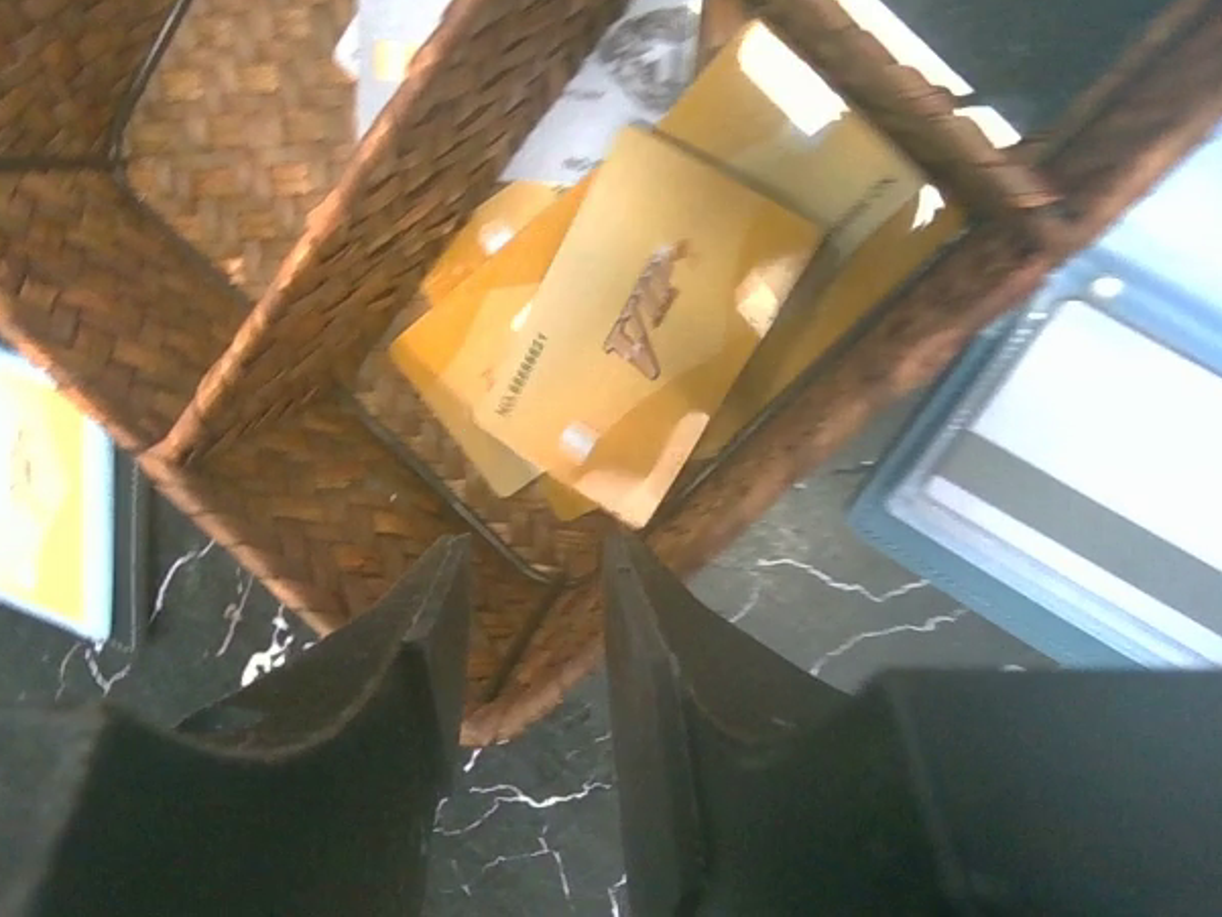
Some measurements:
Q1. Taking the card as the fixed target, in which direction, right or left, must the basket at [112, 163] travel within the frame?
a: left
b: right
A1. b

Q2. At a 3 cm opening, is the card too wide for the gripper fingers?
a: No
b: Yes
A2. b

